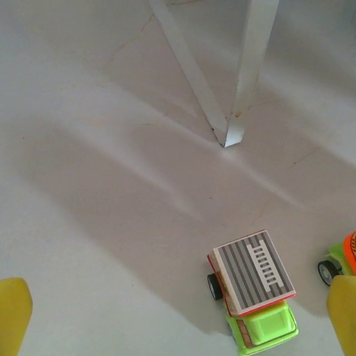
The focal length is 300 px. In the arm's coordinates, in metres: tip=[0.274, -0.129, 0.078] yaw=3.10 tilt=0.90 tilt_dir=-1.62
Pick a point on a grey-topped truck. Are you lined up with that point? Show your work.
Grey-topped truck: pixel (255, 291)
Where the gripper would land, going straight down: (177, 304)
Offset right in the image ≈ 0.032 m
Offset up in the image ≈ 0.002 m
Image right, in the arm's axes = (cos(yaw), sin(yaw)) = (cos(3.10), sin(3.10)) = (-0.999, 0.042)
Image up, in the arm's axes = (-sin(yaw), cos(yaw)) = (-0.042, -0.999)
Move = offset right * image right + offset up * image up = 0.032 * (-0.999, 0.042) + 0.002 * (-0.042, -0.999) = (-0.032, -0.001) m
Target = tip + move = (0.274, -0.129) + (-0.032, -0.001) = (0.242, -0.130) m
Distance to move = sqrt((-0.032)^2 + (-0.001)^2) = 0.032 m
Lined up (within 0.02 m)? 0.032 >= 0.02, so no
